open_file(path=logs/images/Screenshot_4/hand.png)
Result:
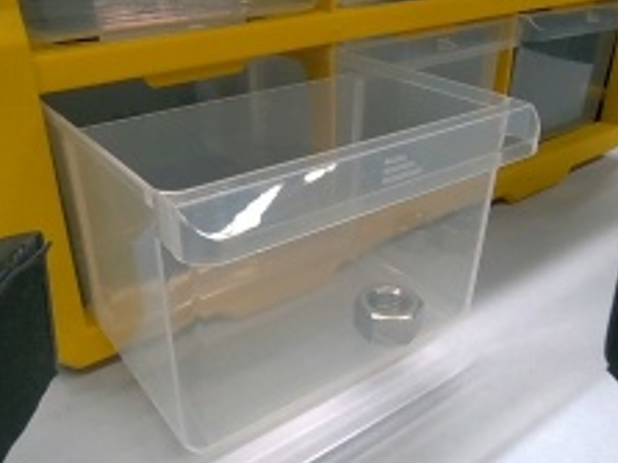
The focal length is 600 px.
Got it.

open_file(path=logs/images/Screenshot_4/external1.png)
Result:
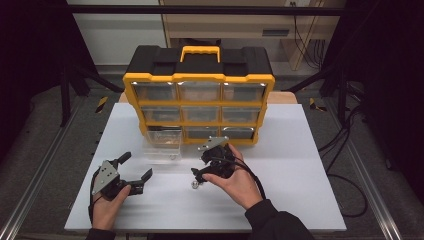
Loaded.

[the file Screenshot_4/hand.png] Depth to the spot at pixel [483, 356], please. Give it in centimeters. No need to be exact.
24 centimetres
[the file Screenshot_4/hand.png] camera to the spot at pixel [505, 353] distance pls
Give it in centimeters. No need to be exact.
24 centimetres
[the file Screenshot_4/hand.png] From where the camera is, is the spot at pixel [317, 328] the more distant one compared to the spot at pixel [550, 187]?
Nope
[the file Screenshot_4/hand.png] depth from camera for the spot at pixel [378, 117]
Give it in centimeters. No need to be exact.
24 centimetres
